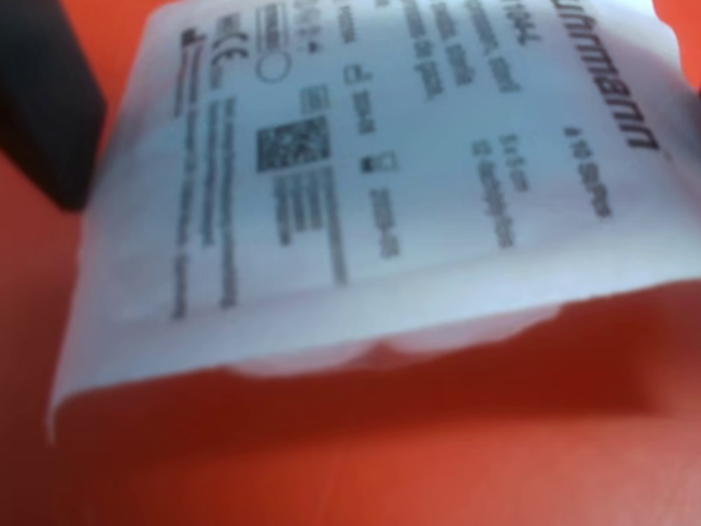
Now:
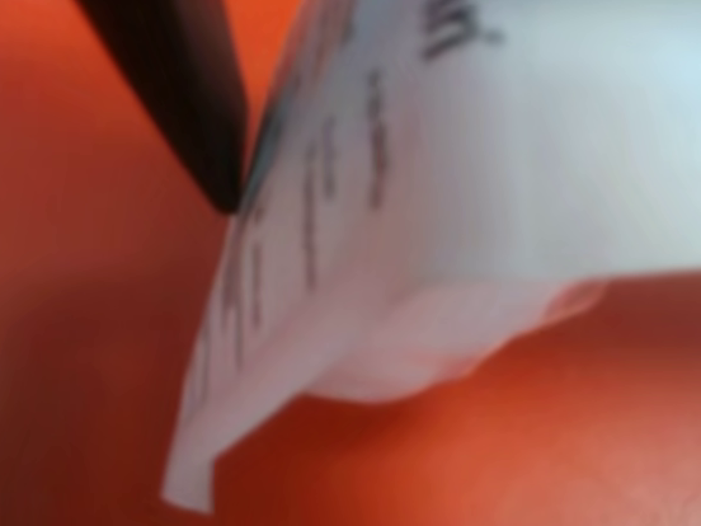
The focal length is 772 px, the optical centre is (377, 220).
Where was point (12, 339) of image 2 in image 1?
[19, 318]
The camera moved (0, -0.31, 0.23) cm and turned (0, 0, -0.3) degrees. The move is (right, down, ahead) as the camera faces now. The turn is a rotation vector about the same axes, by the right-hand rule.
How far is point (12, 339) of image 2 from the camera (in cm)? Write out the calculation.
Match in image 1: (19, 318)
Lens distortion: small
Corrected for the turn = (19, 318) rotated by (0, 0, 0.3) degrees = (18, 316)
Disparity in y = 316 - 339 = -23 px
Pixels from centre = 316 - 220 = 96 px
Depth = (focal length * move down - pixels from centre * move ahead) / disparity = (772 * (-0.31) - 96 * 0.23) / (-23) = (-239.32 - 22.08) / (-23) = -261.4 / (-23) = 11.4 cm
